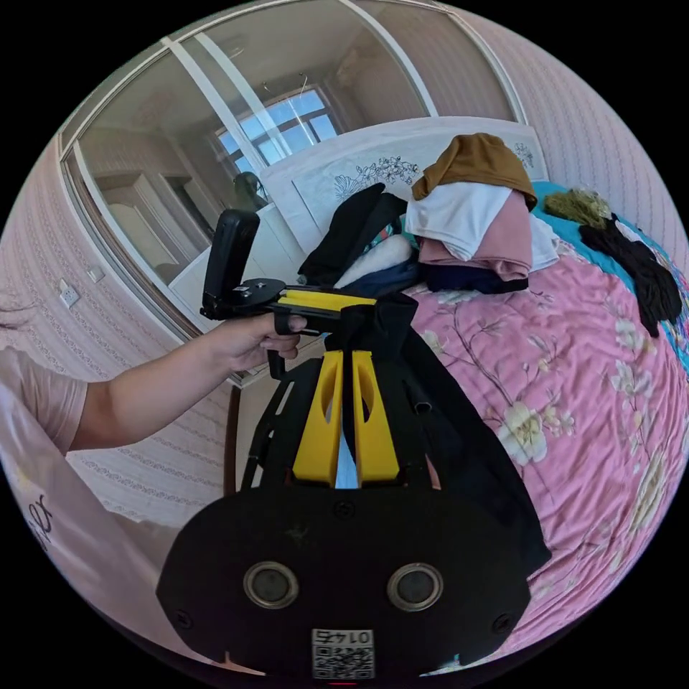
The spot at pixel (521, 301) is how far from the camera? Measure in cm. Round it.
38 centimetres

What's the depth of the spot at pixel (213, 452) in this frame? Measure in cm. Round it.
110 centimetres

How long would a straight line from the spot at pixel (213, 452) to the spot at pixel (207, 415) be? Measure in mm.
276 millimetres

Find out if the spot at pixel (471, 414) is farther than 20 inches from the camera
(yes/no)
no

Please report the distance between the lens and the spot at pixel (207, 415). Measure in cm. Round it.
122 centimetres

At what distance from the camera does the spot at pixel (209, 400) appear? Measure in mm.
1323 millimetres

